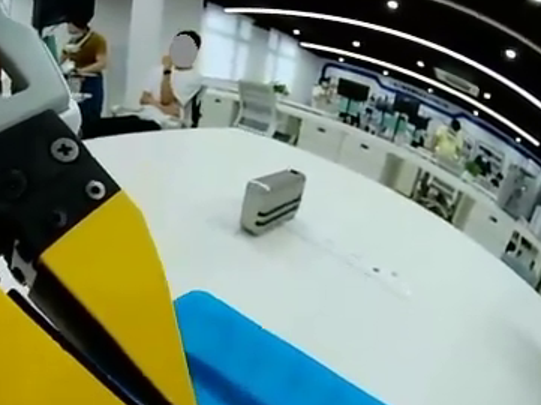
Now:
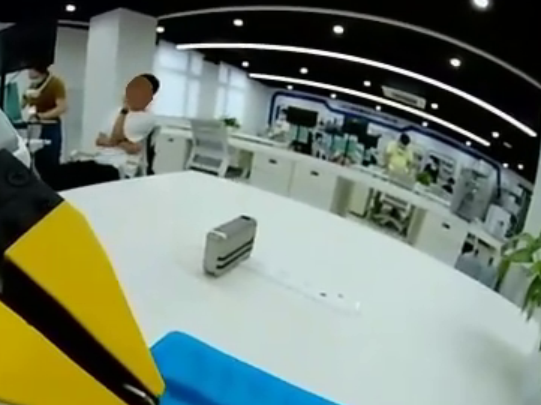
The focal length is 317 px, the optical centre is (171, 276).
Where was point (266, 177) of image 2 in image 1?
[314, 144]
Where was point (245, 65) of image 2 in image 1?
[295, 33]
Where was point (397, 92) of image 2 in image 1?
[450, 76]
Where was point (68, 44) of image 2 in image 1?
[110, 2]
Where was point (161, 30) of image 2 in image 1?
out of view
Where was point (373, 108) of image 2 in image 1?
[425, 90]
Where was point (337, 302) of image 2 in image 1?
[388, 280]
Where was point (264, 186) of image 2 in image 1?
[312, 151]
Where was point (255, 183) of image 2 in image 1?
[303, 148]
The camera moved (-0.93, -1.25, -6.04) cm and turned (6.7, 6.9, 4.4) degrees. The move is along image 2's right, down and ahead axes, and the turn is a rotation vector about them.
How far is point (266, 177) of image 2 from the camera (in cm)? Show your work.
Same point in image 1: (314, 144)
Lens distortion: too large to triangulate
Estimated depth ≈ 251.8 cm
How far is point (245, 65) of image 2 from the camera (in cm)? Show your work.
Same point in image 1: (295, 33)
Lens distortion: too large to triangulate
Estimated depth ≈ 490.2 cm
